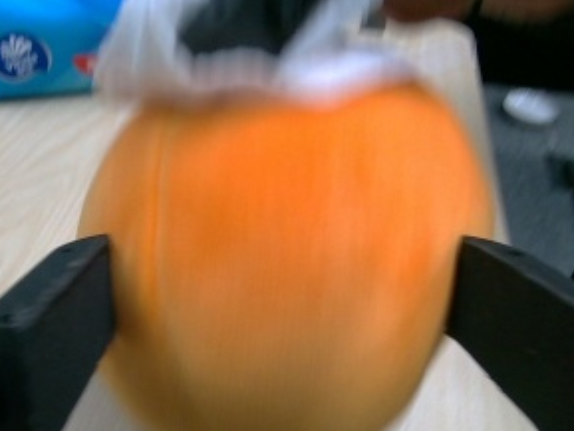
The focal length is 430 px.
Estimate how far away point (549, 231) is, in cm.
110.4
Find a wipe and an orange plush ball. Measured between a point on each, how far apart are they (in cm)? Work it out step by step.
Wipe: at (324, 68), depth ≈ 9.3 cm
Orange plush ball: at (287, 211), depth ≈ 7.8 cm
Difference across the image ≈ 3.3 cm
Depth difference = 9.3 - 7.8 = 1.5 cm
Distance = √(difference across the image² + depth difference²) = √(3.3² + 1.5²) = 3.6 cm
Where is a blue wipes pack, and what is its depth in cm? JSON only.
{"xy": [28, 34], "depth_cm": 25.6}
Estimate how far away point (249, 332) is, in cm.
7.4
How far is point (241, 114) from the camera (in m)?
0.087
